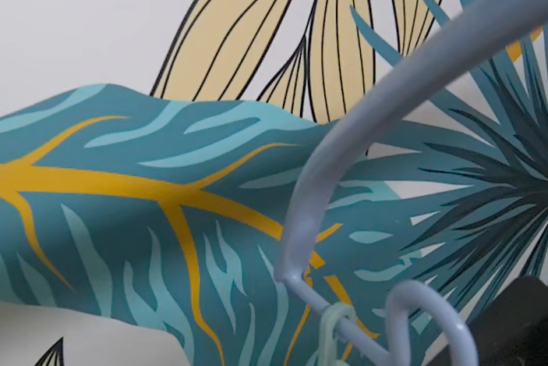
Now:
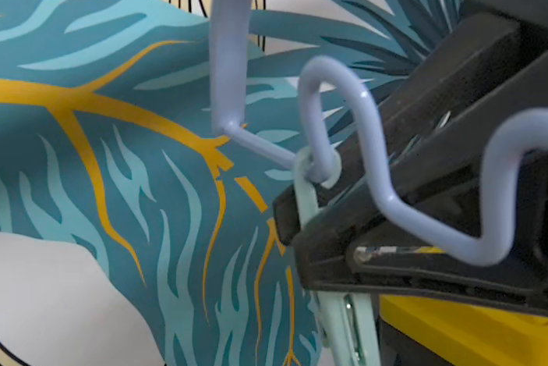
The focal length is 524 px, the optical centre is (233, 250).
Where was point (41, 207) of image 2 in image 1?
[140, 294]
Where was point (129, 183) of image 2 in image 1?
[223, 276]
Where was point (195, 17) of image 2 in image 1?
[305, 122]
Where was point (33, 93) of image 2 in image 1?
[148, 188]
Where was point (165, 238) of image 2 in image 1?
[251, 331]
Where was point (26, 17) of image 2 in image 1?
[151, 119]
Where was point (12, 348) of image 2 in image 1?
out of view
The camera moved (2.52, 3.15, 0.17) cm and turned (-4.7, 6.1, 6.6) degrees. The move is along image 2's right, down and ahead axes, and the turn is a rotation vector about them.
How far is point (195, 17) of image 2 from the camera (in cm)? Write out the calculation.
In image 1: (305, 122)
Lens distortion: small, but non-square pixels can throw off triangulation
Depth ≈ 34.7 cm
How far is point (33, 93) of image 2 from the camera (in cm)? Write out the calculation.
In image 1: (148, 188)
Lens distortion: small, but non-square pixels can throw off triangulation
Depth ≈ 29.3 cm
